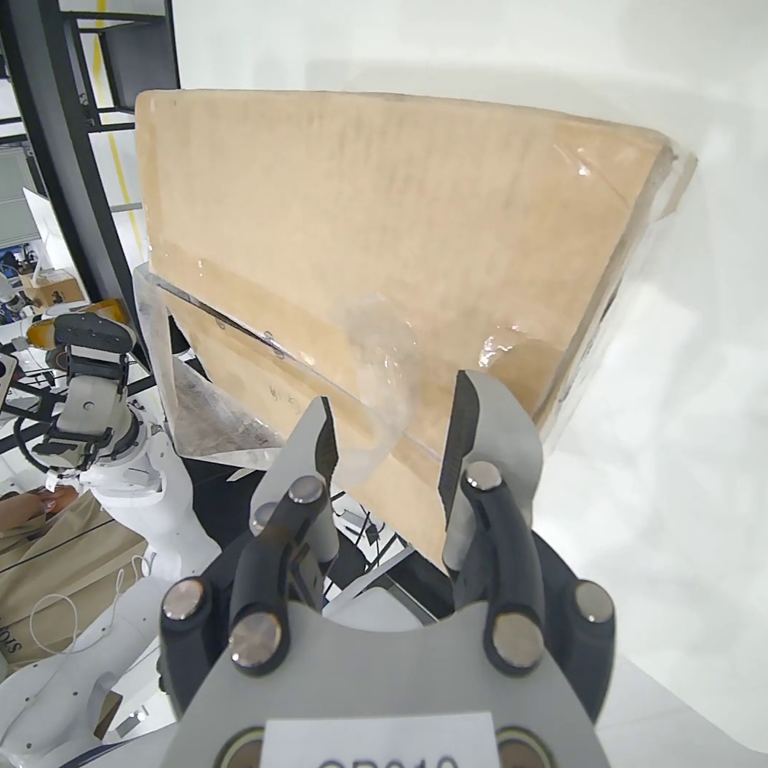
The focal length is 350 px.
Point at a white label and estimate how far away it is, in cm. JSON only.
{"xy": [434, 740], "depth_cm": 4.5}
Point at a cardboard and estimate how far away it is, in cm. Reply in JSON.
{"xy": [492, 228], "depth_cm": 10.7}
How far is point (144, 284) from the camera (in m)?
0.276
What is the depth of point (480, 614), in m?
0.061
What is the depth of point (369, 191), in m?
0.130
